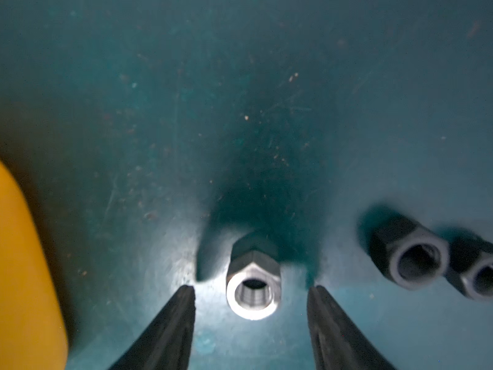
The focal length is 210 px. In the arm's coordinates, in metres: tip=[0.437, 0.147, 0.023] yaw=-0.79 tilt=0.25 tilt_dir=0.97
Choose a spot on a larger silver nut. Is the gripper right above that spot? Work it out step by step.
Larger silver nut: at (253, 276)
Spot straight below the gripper: (244, 300)
Error right in the picture ≈ 0.004 m
Error up in the picture ≈ 0.014 m
Picture right, in the arm's axes = (cos(yaw), sin(yaw)) = (cos(-0.79), sin(-0.79)) = (0.704, -0.710)
Picture up, in the arm's axes = (-sin(yaw), cos(yaw)) = (0.710, 0.704)
Move = error right × picture right + error up × picture up = 0.004 × (0.704, -0.710) + 0.014 × (0.710, 0.704) = (0.013, 0.007) m
Goal = tip + move = (0.437, 0.147) + (0.013, 0.007) = (0.450, 0.154) m
Length of the move = √(0.013² + 0.007²) = 0.015 m
Lined up (within 0.02 m)? 0.015 < 0.02, so yes
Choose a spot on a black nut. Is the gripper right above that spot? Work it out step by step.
Black nut: at (409, 253)
Spot straight below the gripper: (244, 300)
Error right in the picture ≈ 0.073 m
Error up in the picture ≈ 0.022 m
Picture right, in the arm's axes = (cos(yaw), sin(yaw)) = (cos(-0.79), sin(-0.79)) = (0.704, -0.710)
Picture up, in the arm's axes = (-sin(yaw), cos(yaw)) = (0.710, 0.704)
Move = error right × picture right + error up × picture up = 0.073 × (0.704, -0.710) + 0.022 × (0.710, 0.704) = (0.067, -0.036) m
Goal = tip + move = (0.437, 0.147) + (0.067, -0.036) = (0.504, 0.111) m
Length of the move = √(0.067² + (-0.036)²) = 0.076 m
Lined up (within 0.02 m)? 0.076 ≥ 0.02, so no
